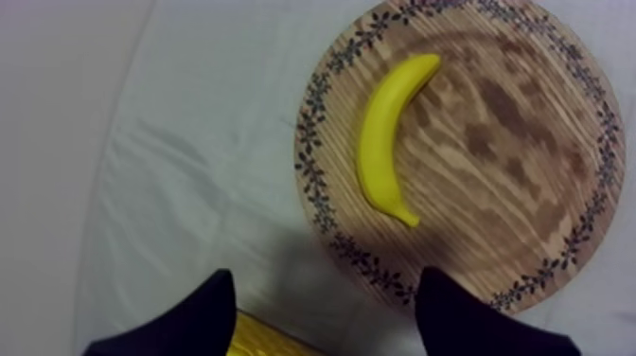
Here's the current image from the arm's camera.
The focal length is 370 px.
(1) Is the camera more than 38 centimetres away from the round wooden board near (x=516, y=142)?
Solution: no
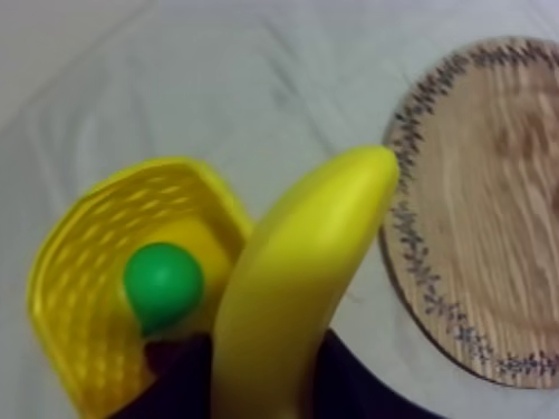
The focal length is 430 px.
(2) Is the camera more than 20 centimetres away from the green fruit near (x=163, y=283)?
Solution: yes
